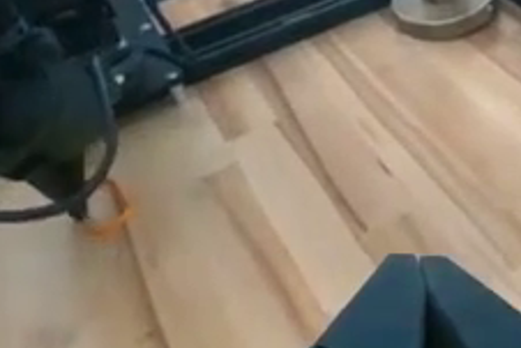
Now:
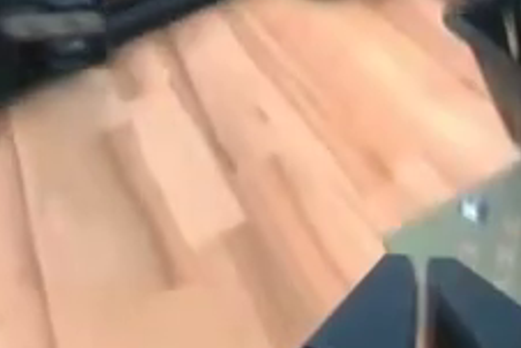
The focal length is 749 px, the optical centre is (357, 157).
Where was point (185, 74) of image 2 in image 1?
[291, 114]
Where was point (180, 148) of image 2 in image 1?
[298, 198]
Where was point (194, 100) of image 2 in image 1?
[305, 143]
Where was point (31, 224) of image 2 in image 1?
[143, 274]
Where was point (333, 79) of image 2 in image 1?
[455, 131]
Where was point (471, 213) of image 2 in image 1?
out of view
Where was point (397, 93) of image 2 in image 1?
out of view
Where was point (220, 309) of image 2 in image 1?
out of view
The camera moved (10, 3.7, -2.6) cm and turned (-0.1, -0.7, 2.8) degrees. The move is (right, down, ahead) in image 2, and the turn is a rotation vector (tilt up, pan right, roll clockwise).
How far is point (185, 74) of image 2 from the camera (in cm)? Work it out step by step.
Match in image 1: (291, 114)
Lens distortion: small
With the camera's turn undone = (291, 114) rotated by (0.1, 0.7, -2.8) degrees = (298, 116)
Shift in x = 298 - 185 = 113 px
Pixels from centre = 298 - 357 = -59 px
Depth = (focal length * move right - pixels from centre * move ahead) / shift = (749 * 10 - (-59) * (-2.6)) / 113 = (7490 - 153.4) / 113 = 7336.6 / 113 = 64.9 cm
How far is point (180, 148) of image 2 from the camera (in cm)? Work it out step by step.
Match in image 1: (298, 198)
Lens distortion: small
With the camera's turn undone = (298, 198) rotated by (0.1, 0.7, -2.8) degrees = (309, 199)
Shift in x = 309 - 180 = 129 px
Pixels from centre = 309 - 357 = -48 px
Depth = (focal length * move right - pixels from centre * move ahead) / shift = (749 * 10 - (-48) * (-2.6)) / 129 = (7490 - 124.8) / 129 = 7365.2 / 129 = 57.1 cm
